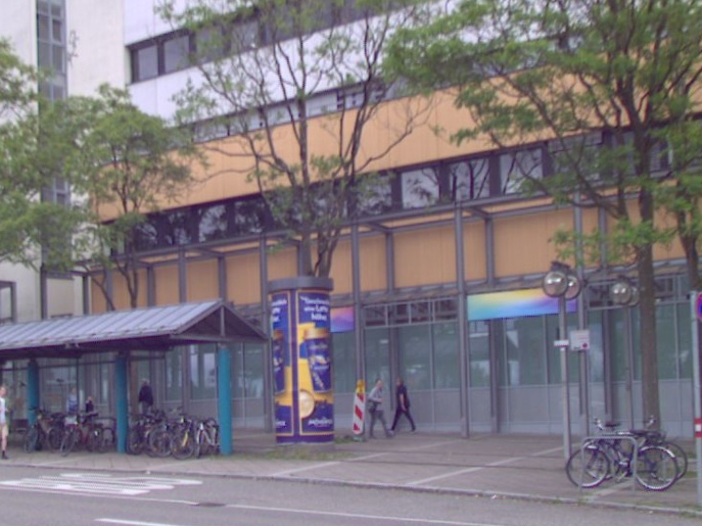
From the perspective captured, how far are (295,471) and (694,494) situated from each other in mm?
8008

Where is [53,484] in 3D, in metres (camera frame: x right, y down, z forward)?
(-5.91, 4.27, 19.54)

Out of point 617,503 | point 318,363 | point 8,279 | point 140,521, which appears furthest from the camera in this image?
point 8,279

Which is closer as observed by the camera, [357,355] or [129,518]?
[129,518]

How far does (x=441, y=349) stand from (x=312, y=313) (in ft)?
29.1

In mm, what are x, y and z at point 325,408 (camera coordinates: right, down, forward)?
(-619, 3326, 23988)

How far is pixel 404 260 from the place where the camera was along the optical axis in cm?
3280

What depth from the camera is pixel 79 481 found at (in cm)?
2008

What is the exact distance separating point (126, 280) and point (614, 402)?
1877 centimetres

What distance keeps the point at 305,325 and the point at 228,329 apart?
2.80 meters

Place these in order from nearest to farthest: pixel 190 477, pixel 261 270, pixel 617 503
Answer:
pixel 617 503 → pixel 190 477 → pixel 261 270

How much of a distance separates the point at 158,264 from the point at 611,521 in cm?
2623

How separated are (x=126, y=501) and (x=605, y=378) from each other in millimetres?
16632

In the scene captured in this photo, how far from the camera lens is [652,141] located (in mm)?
20064

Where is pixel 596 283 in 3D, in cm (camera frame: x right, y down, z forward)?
(630, 57, 2736)

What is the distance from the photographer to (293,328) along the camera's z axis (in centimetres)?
2404

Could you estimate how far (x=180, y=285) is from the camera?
34.1 meters

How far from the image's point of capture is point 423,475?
19.6 metres

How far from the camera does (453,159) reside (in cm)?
3275

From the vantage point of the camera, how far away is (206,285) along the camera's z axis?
1441 inches

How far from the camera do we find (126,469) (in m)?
22.1

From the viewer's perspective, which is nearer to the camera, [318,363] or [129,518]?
[129,518]

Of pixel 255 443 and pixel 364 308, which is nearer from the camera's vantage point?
pixel 255 443
